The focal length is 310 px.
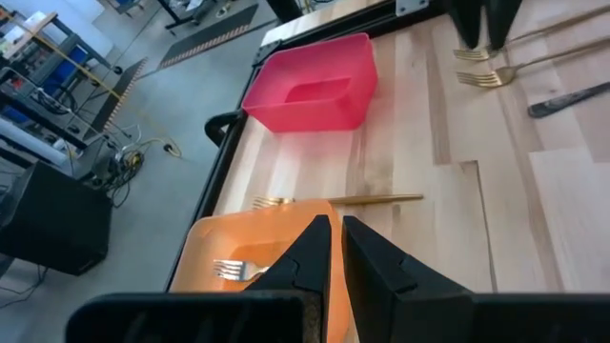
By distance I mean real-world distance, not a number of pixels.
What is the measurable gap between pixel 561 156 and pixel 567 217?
62mm

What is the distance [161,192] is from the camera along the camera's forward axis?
2.249 m

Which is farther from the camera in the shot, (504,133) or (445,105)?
(445,105)

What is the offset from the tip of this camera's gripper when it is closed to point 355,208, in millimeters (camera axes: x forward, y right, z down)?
(246, 44, 20)

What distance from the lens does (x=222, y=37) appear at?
3386 mm

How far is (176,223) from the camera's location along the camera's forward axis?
1959mm

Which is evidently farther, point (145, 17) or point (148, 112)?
point (145, 17)

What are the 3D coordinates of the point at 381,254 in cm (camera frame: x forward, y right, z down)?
(7.4, 1.8, 1.9)

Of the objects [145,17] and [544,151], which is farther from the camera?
[145,17]

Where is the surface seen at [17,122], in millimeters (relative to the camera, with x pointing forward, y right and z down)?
(3173, -3010, -538)

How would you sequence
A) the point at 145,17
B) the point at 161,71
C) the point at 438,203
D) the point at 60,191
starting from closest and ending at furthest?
the point at 438,203 → the point at 60,191 → the point at 161,71 → the point at 145,17

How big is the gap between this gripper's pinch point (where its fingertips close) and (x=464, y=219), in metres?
0.229

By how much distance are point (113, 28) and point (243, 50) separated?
148.80 inches

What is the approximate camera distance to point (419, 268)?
0.220ft

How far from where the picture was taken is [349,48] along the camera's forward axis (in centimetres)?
44.8

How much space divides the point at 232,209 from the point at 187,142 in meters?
2.207

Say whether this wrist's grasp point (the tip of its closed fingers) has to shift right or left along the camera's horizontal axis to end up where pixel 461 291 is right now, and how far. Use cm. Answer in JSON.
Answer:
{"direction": "right", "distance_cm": 1.9}

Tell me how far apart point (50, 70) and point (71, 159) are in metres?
1.058

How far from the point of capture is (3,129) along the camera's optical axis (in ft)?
9.081

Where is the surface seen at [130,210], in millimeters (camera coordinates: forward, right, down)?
(2323, -1345, 271)

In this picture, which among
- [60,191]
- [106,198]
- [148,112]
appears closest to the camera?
[60,191]

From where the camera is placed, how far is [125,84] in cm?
410.5

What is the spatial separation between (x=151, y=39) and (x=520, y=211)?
562.0 centimetres

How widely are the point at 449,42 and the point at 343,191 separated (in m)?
0.264

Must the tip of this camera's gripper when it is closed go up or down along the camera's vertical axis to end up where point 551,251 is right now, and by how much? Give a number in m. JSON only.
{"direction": "down", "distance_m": 0.042}

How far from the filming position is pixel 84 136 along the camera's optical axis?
340.7cm

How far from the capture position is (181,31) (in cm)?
423.8
